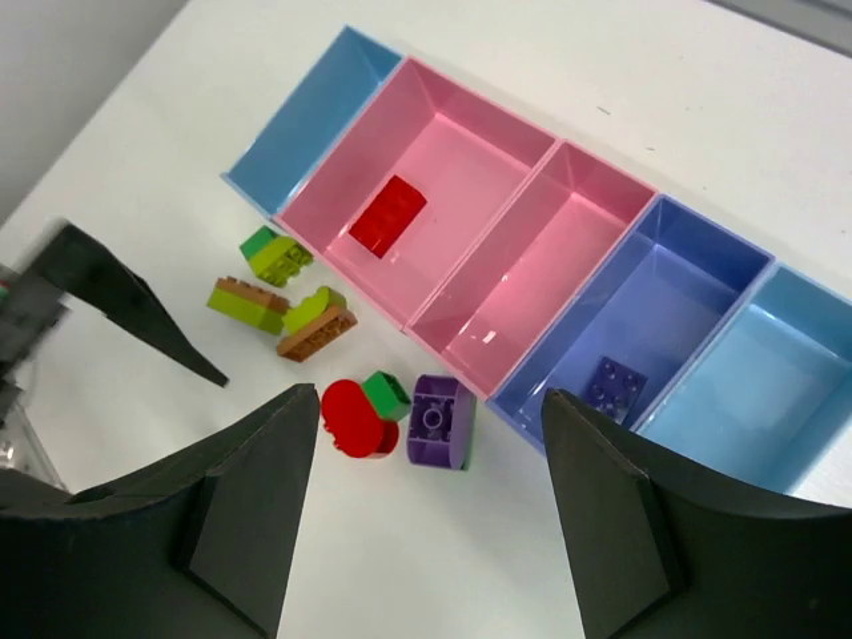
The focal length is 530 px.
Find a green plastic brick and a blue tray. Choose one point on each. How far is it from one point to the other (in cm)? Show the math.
Green plastic brick: pixel (386, 393), depth ≈ 38.5 cm
Blue tray: pixel (356, 65), depth ≈ 46.3 cm
Difference across the image ≈ 28.3 cm
Depth difference = 46.3 - 38.5 = 7.8 cm
Distance = √(difference across the image² + depth difference²) = √(28.3² + 7.8²) = 29.4 cm
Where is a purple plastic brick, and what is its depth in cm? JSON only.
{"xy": [442, 406], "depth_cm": 35.1}
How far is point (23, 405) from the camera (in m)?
0.551
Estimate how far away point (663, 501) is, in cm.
7.4
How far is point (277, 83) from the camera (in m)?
0.547
